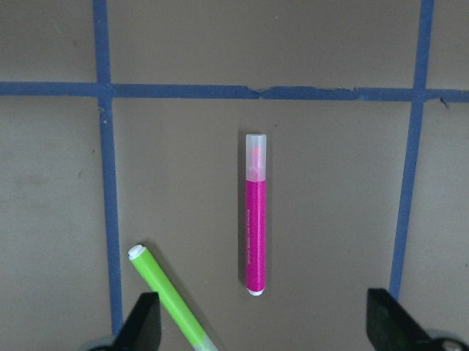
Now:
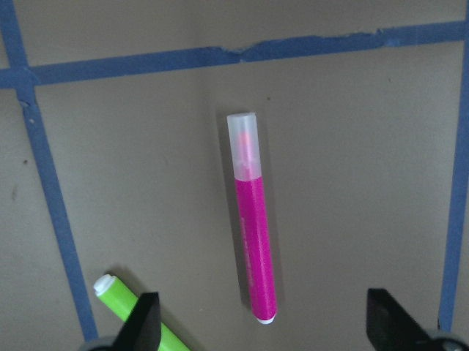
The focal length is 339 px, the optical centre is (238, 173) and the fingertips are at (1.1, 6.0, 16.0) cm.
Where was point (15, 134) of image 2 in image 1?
[91, 130]
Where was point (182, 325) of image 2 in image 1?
[191, 294]
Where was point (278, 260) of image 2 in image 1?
[270, 247]
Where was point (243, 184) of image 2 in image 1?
[252, 184]
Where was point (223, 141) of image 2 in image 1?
[240, 151]
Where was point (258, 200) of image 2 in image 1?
[261, 197]
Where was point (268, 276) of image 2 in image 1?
[261, 257]
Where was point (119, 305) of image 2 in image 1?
[145, 268]
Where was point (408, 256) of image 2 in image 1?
[366, 254]
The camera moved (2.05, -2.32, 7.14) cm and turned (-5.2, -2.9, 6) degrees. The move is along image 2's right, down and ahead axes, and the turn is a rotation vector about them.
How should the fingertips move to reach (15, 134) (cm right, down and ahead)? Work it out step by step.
Match in image 1: (91, 130)
Lens distortion: small
With the camera's turn undone = (91, 130) rotated by (5.2, 2.9, -6) degrees = (104, 114)
Parallax in x = 104 - 15 = 89 px
Pixels from centre = 104 - 238 = -134 px
Depth = (focal length * move right - pixels from centre * move ahead) / parallax = (339 * 2.05 - (-134) * 7.14) / 89 = (694.95 - (-956.76)) / 89 = 1651.71 / 89 = 18.6 cm
Right of the camera = (x - centre x) * depth / focal length = (15 - 238) * 18.6 / 339 = -12.2 cm
Down from the camera = (y - centre y) * depth / focal length = (134 - 173) * 18.6 / 339 = -2.1 cm
From the fingertips = (right, down, depth) - fingertips = (-12.2, -2.1, 18.6) - (1.1, 6.0, 16.0) = (-13.3, -8.1, 2.6) cm
If I closed now, would that point be between the fingertips? no
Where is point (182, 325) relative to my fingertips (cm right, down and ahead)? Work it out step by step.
Match in image 1: (191, 294)
Lens distortion: small
With the camera's turn undone = (191, 294) rotated by (5.2, 2.9, -6) degrees = (220, 263)
Parallax in y = 263 - 325 = -62 px
Pixels from centre = 263 - 173 = 90 px
Depth = (focal length * move down - pixels from centre * move ahead) / parallax = (339 * (-2.32) - 90 * 7.14) / (-62) = (-786.48 - 642.6) / (-62) = -1429.08 / (-62) = 23.0 cm
Right of the camera = (x - centre x) * depth / focal length = (182 - 238) * 23.0 / 339 = -3.8 cm
Down from the camera = (y - centre y) * depth / focal length = (325 - 173) * 23.0 / 339 = 10.3 cm
From the fingertips = (right, down, depth) - fingertips = (-3.8, 10.3, 23.0) - (1.1, 6.0, 16.0) = (-4.9, 4.3, 7.0) cm
If I closed now, would that point be between the fingertips? no
